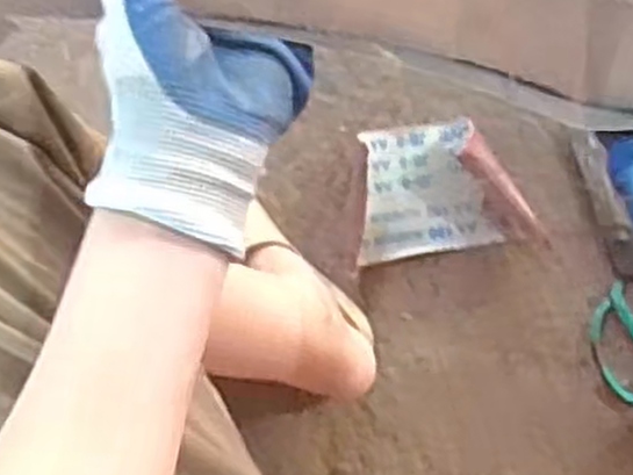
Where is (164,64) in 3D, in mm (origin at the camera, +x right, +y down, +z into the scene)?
(-55, -65, 348)

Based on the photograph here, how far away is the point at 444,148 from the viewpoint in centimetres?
72.2

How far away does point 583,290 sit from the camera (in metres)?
0.711

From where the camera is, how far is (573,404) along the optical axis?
718mm

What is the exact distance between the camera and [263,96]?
36.6cm

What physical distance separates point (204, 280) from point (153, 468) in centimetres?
7.1

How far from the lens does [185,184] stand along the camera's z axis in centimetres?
35.5

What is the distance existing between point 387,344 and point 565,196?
0.616ft

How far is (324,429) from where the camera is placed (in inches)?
29.55

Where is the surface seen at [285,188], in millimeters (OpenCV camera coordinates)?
(-22, -41, 752)

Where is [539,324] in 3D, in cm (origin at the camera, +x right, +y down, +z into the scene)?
(18.2, 7.1, 71.6)

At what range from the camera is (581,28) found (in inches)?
16.28

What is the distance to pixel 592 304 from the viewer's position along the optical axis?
0.708 meters

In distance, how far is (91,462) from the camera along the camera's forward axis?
0.333 metres

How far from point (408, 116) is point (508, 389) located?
0.240 meters
